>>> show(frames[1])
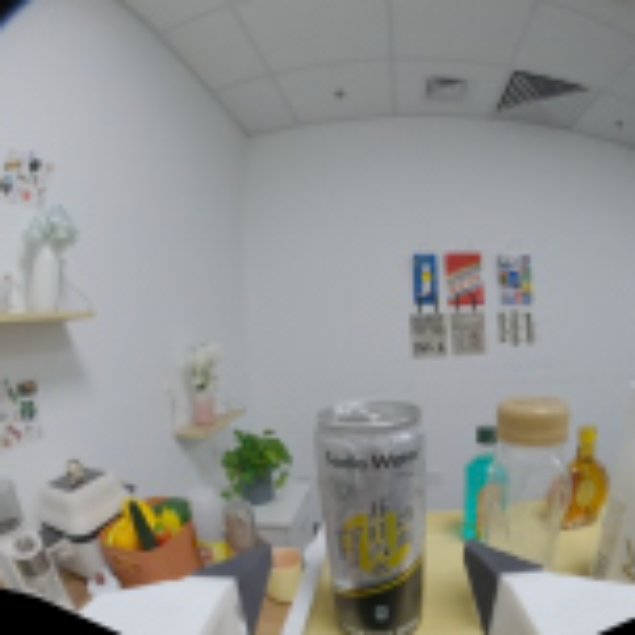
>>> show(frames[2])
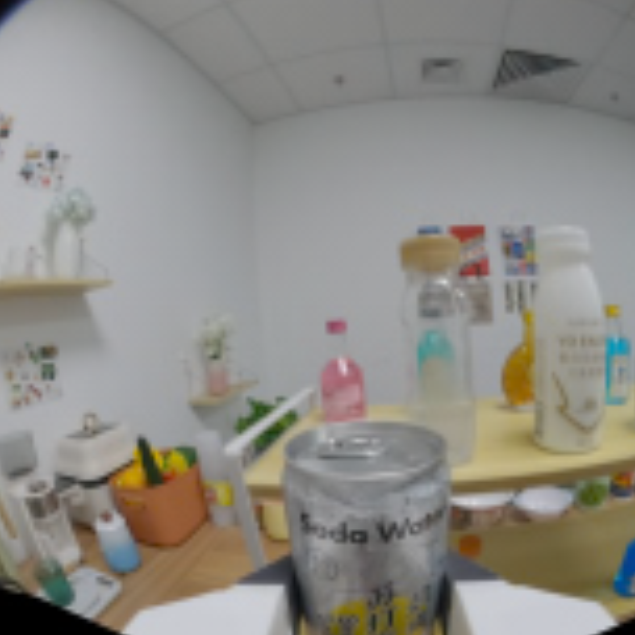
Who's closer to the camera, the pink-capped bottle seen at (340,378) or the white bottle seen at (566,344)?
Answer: white bottle
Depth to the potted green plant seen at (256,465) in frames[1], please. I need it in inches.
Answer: 51.0
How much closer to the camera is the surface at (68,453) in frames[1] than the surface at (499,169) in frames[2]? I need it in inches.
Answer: 43.1
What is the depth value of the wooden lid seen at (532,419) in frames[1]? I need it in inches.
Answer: 5.6
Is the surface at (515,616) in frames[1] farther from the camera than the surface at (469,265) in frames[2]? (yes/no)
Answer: No
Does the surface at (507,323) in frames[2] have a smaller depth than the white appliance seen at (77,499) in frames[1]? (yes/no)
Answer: No
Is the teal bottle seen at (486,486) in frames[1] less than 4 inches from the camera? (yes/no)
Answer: No
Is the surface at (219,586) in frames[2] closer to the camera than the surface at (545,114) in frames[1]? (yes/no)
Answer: Yes
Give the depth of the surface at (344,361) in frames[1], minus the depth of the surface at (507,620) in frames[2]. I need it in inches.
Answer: 76.4
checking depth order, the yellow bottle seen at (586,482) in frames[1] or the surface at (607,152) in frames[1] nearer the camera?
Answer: yellow bottle seen at (586,482) in frames[1]
